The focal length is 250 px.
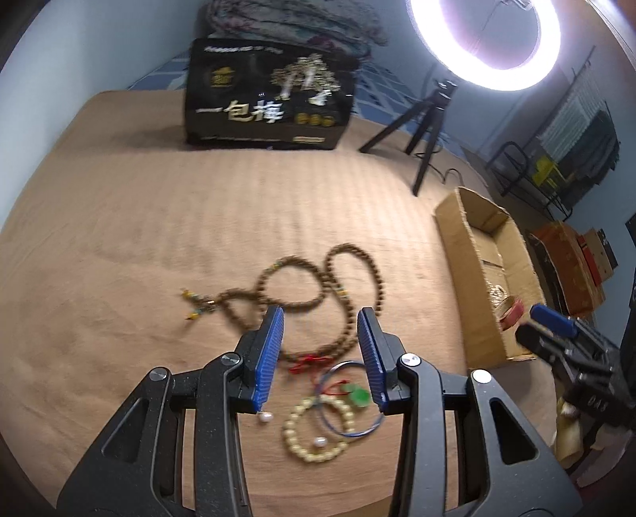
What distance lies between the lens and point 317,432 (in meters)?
0.162

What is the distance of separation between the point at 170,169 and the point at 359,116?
1.490ft

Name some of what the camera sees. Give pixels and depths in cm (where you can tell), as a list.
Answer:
- long brown bead necklace (318, 286)
- black printed box (270, 95): 27.2 cm
- cream bead bracelet (318, 430)
- thin blue bangle (350, 401)
- clothes rack (572, 131)
- black tripod (433, 129): 33.1 cm

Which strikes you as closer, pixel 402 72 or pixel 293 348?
pixel 293 348

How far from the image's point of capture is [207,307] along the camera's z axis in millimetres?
192

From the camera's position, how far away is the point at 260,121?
0.289 meters

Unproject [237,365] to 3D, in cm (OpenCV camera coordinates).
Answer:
(-2.6, 3.7, 7.0)

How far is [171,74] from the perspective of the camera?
44.8cm

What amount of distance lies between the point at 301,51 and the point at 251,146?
156mm

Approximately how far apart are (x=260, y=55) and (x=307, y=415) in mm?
392

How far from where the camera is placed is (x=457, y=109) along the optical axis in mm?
1484

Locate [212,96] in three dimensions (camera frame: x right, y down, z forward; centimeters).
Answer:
(-13.3, -19.3, 24.0)

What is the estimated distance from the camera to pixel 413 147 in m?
0.449

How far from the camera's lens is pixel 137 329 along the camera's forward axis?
15.8 centimetres

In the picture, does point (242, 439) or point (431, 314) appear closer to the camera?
point (242, 439)

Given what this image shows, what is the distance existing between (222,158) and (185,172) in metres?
0.055

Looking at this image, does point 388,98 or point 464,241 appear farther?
point 388,98

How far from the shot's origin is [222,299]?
0.653ft
